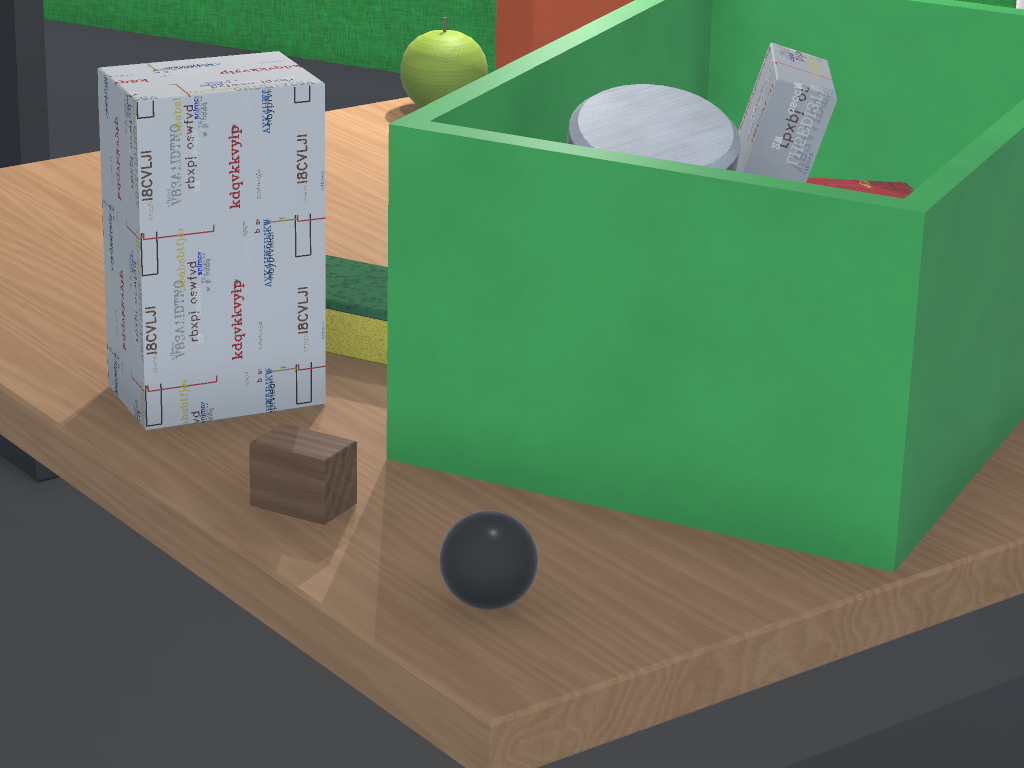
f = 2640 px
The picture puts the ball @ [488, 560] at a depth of 112 cm.
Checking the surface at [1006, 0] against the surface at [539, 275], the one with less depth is the surface at [539, 275].
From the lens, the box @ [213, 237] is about 130 cm away.
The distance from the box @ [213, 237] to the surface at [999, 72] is 47 cm.
